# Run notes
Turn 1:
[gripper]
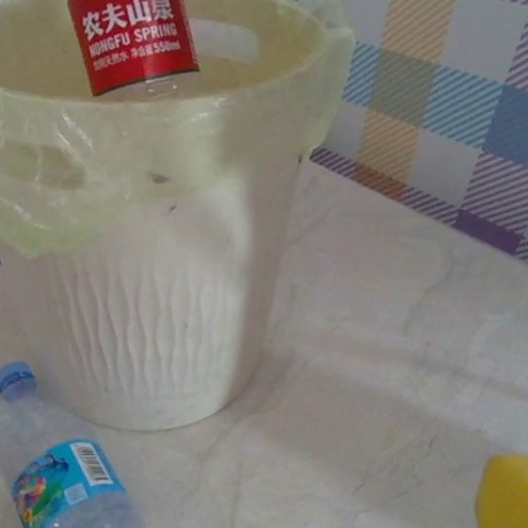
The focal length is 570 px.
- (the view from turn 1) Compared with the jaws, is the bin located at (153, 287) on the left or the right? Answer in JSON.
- {"value": "left"}
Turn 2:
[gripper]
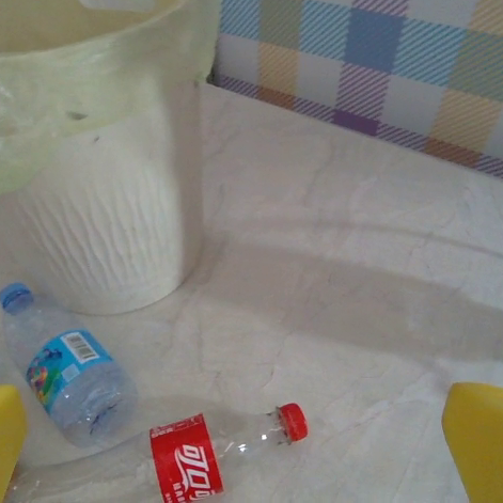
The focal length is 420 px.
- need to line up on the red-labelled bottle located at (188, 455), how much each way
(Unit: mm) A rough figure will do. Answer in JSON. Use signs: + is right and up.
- {"right_mm": -32, "up_mm": -207}
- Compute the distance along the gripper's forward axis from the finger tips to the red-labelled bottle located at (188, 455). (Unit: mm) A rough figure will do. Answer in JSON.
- {"value_mm": 147}
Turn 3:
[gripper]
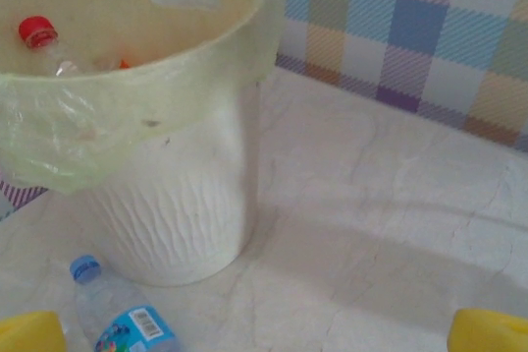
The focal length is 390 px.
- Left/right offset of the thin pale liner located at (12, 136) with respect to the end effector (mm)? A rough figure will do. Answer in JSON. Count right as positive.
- {"right_mm": -163}
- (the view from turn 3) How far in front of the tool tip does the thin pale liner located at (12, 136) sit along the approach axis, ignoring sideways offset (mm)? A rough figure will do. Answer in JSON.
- {"value_mm": 181}
